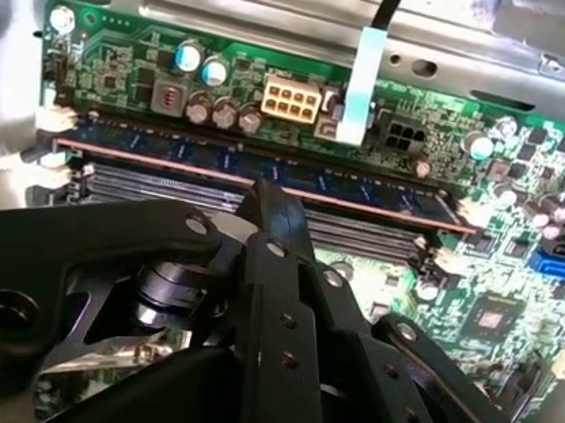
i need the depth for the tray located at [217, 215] Not in the image.
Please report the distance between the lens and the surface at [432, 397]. Approximately 10.6 cm.
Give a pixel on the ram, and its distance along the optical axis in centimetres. [251, 167], 17.6 cm
